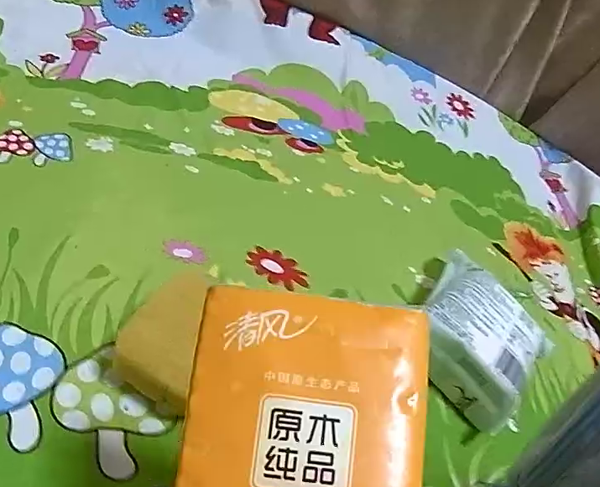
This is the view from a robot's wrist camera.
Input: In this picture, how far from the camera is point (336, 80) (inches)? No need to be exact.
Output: Estimated at 22 in.
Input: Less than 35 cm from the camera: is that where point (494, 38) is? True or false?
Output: false
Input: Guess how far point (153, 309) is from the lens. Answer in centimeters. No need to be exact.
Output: Estimated at 22 cm.
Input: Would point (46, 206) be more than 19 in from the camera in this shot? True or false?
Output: false
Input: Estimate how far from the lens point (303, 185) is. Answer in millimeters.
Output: It's about 409 mm away.
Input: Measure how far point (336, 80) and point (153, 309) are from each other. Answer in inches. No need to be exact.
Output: 17 in or so.
